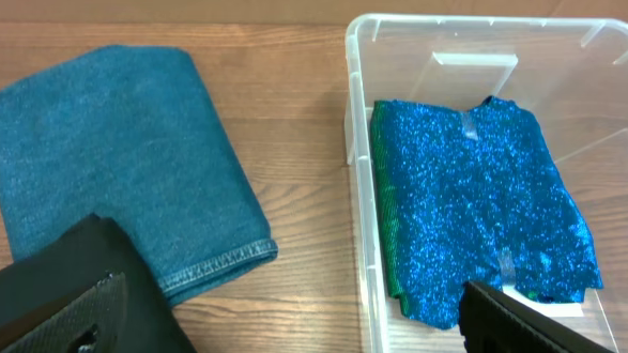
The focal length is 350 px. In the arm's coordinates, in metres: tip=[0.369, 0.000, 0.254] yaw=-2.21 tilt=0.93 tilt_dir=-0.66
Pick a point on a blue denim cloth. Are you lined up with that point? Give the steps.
Blue denim cloth: at (108, 146)
Going straight down, the gripper lands at: (281, 330)
Offset right in the picture: about -0.181 m
Offset up in the picture: about 0.166 m
Picture right, in the arm's axes = (cos(yaw), sin(yaw)) = (cos(-2.21), sin(-2.21)) = (-0.597, -0.803)
Picture up, in the arm's axes = (-sin(yaw), cos(yaw)) = (0.803, -0.597)
Move = offset right * picture right + offset up * picture up = -0.181 * (-0.597, -0.803) + 0.166 * (0.803, -0.597) = (0.241, 0.046) m
Target = tip + move = (0.369, 0.000) + (0.241, 0.046) = (0.610, 0.046) m
Distance to move = sqrt(0.241^2 + 0.046^2) = 0.245 m
Lined up (within 0.02 m)? 0.245 >= 0.02, so no
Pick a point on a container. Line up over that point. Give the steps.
Container: at (550, 62)
Going straight down, the gripper lands at: (281, 330)
Offset right in the picture: about 0.280 m
Offset up in the picture: about 0.258 m
Picture right, in the arm's axes = (cos(yaw), sin(yaw)) = (cos(-2.21), sin(-2.21)) = (-0.597, -0.803)
Picture up, in the arm's axes = (-sin(yaw), cos(yaw)) = (0.803, -0.597)
Move = offset right * picture right + offset up * picture up = 0.280 * (-0.597, -0.803) + 0.258 * (0.803, -0.597) = (0.040, -0.379) m
Target = tip + move = (0.369, 0.000) + (0.040, -0.379) = (0.409, -0.379) m
Distance to move = sqrt(0.040^2 + (-0.379)^2) = 0.381 m
Lined up before the move (within 0.02 m)? 0.381 >= 0.02, so no
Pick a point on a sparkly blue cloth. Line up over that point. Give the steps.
Sparkly blue cloth: at (480, 221)
Going straight down, the gripper lands at: (281, 330)
Offset right in the picture: about 0.192 m
Offset up in the picture: about 0.097 m
Picture right, in the arm's axes = (cos(yaw), sin(yaw)) = (cos(-2.21), sin(-2.21)) = (-0.597, -0.803)
Picture up, in the arm's axes = (-sin(yaw), cos(yaw)) = (0.803, -0.597)
Move = offset right * picture right + offset up * picture up = 0.192 * (-0.597, -0.803) + 0.097 * (0.803, -0.597) = (-0.037, -0.212) m
Target = tip + move = (0.369, 0.000) + (-0.037, -0.212) = (0.332, -0.212) m
Distance to move = sqrt((-0.037)^2 + (-0.212)^2) = 0.215 m
Lined up before the move (within 0.02 m)? 0.215 >= 0.02, so no
